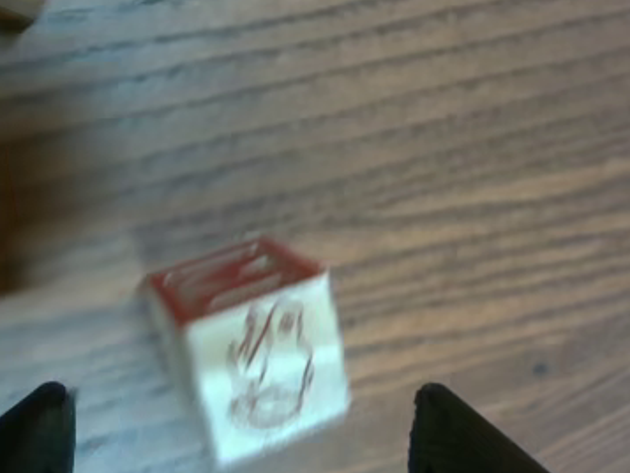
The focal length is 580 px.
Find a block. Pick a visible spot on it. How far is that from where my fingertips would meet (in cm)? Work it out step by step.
Where the fingertips would meet: pixel (227, 414), depth ≈ 9.5 cm
Block: pixel (240, 304), depth ≈ 10.3 cm
Forward = object depth - fingertip depth = 10.3 - 9.5 = 0.8 cm
Right of the fingertips ≈ 0.2 cm
Down from the fingertips ≈ -1.7 cm
Straight-line distance = sqrt(forward^2 + right^2 + down^2) = sqrt(0.8^2 + 0.2^2 + (-1.7)^2) = 1.9 cm
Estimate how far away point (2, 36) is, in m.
0.108
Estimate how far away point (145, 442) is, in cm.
13.4
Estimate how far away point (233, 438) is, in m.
0.106
